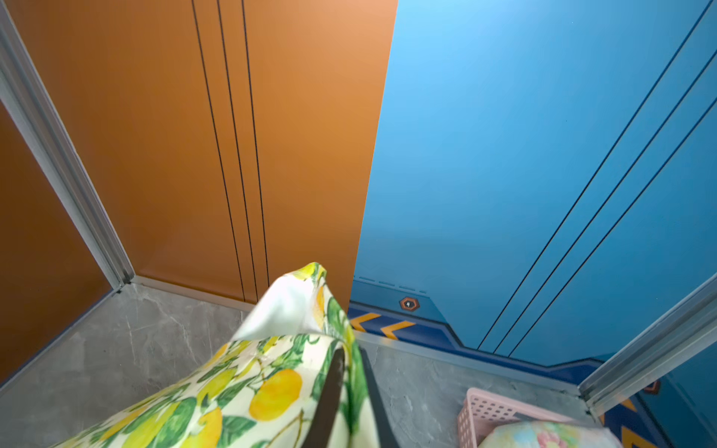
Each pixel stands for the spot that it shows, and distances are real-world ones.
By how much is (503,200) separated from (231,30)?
0.472 m

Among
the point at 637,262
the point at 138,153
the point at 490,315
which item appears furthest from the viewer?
the point at 490,315

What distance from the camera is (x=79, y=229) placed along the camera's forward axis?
0.571 meters

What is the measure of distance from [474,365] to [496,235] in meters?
0.333

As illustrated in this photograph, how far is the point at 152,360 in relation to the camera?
51.2cm

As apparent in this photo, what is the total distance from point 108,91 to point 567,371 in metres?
1.079

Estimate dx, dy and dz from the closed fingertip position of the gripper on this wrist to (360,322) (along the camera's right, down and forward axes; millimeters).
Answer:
(27, 198, 538)

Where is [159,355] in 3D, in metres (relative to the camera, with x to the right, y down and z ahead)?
(-0.395, 0.269, 0.521)

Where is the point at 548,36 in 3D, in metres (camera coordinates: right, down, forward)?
(0.233, -0.200, 0.296)

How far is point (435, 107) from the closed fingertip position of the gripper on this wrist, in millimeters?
348

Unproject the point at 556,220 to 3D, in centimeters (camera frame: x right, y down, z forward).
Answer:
(33.6, 0.5, 40.8)

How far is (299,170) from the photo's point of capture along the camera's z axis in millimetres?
445

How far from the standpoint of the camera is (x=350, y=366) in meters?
0.081

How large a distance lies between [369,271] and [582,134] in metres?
0.400

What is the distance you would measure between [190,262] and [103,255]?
0.214 meters

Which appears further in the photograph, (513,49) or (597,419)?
(597,419)

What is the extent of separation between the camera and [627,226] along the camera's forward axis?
1.292ft

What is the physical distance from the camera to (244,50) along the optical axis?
36.1 cm

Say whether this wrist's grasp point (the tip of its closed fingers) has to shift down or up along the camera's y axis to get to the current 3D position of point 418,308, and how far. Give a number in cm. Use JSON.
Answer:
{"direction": "down", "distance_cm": 14.3}

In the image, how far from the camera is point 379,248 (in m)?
0.503

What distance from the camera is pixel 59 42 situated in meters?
0.398

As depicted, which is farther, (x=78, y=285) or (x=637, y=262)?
(x=78, y=285)

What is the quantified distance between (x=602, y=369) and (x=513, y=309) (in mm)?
259

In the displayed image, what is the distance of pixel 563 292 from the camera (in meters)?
0.477

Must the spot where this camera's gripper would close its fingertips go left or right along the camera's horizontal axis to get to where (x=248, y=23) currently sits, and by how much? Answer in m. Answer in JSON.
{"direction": "left", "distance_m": 0.137}

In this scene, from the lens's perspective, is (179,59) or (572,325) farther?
(572,325)

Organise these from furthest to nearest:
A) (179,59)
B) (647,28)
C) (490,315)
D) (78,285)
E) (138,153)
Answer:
(78,285)
(490,315)
(138,153)
(179,59)
(647,28)
